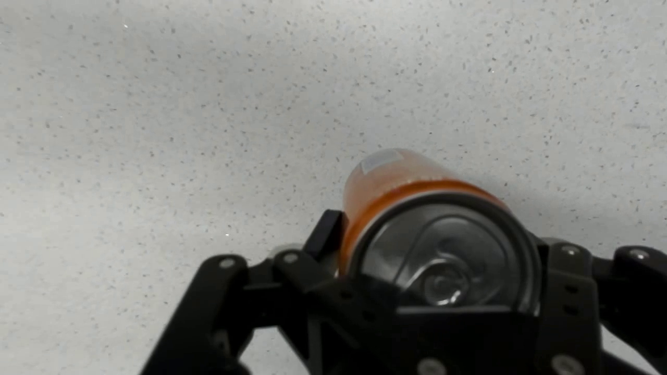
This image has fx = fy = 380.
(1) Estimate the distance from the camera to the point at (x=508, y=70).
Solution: 26.3 cm
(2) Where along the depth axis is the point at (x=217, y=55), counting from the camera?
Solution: 27.1 cm
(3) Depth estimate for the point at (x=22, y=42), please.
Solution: 27.6 cm
